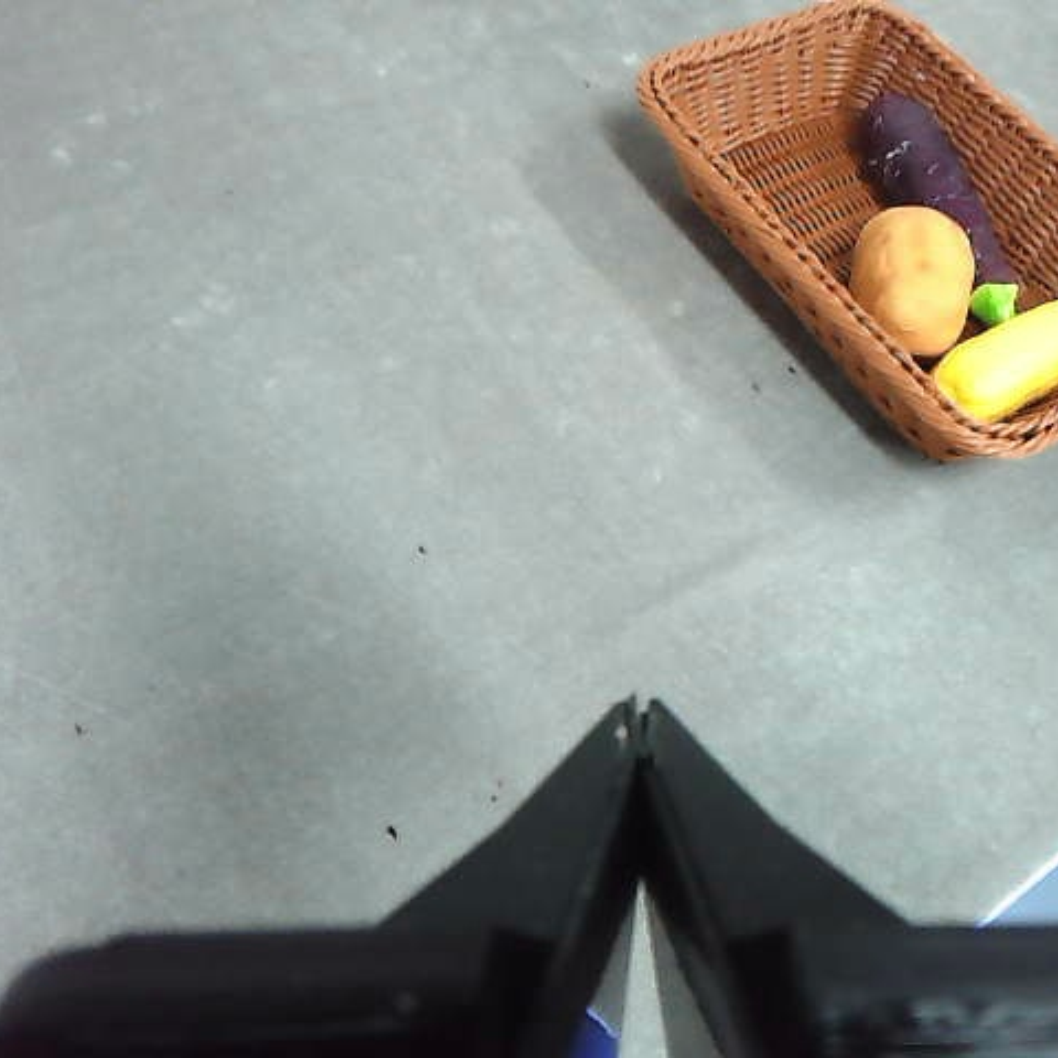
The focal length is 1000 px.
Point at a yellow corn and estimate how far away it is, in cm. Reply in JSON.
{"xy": [997, 373], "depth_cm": 46.6}
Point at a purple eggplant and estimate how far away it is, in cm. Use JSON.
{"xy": [913, 164], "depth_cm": 54.9}
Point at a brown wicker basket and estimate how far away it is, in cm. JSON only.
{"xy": [757, 109], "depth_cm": 58.2}
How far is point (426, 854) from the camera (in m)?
0.373
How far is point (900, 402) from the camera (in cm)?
47.2
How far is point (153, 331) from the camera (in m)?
0.477
